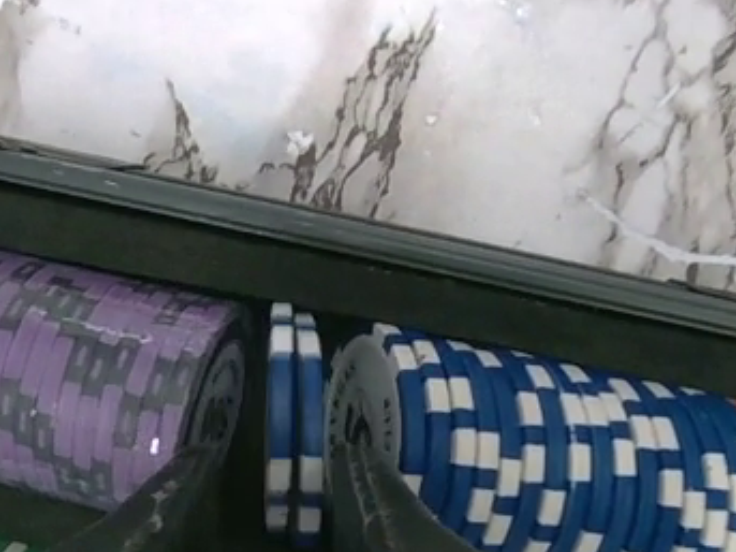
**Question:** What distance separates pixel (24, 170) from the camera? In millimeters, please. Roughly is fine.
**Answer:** roughly 157 mm

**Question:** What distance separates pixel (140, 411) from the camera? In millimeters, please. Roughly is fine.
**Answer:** roughly 140 mm

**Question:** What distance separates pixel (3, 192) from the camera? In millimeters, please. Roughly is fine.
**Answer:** roughly 158 mm

